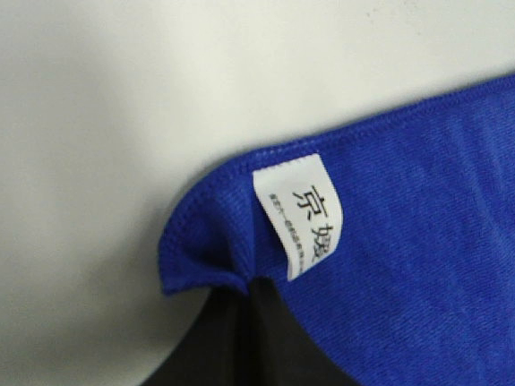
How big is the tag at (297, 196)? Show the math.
True size ≈ 3.2 cm
Endpoints: (284, 162), (321, 259)
Size in the image = sqrt((321 - 284)^2 + (259 - 162)^2) = 104 px
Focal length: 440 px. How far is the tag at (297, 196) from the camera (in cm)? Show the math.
Distance = focal length * true size / size in the image = 440 * 3.2 / 104 = 13.5 cm
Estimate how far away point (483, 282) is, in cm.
17.3
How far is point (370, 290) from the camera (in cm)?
15.0
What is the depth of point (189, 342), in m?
0.085
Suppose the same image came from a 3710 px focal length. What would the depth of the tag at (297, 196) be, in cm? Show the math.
Distance = focal length * true size / size in the image = 3710 * 3.2 / 104 = 114.2 cm
